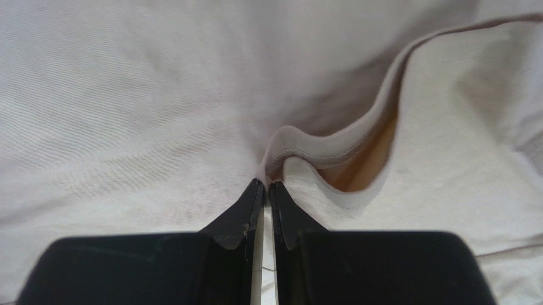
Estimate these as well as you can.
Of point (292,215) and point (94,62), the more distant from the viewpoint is point (94,62).
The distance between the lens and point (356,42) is 4.8 inches.
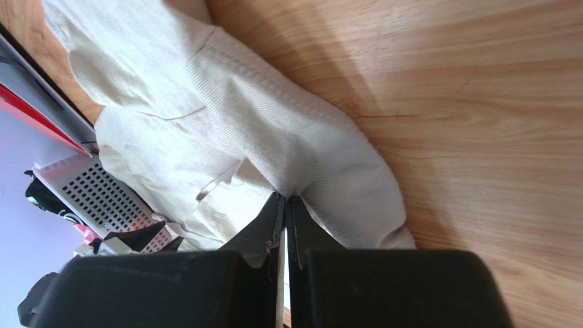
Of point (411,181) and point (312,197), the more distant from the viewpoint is point (312,197).
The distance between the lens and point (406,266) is 1.3 inches.
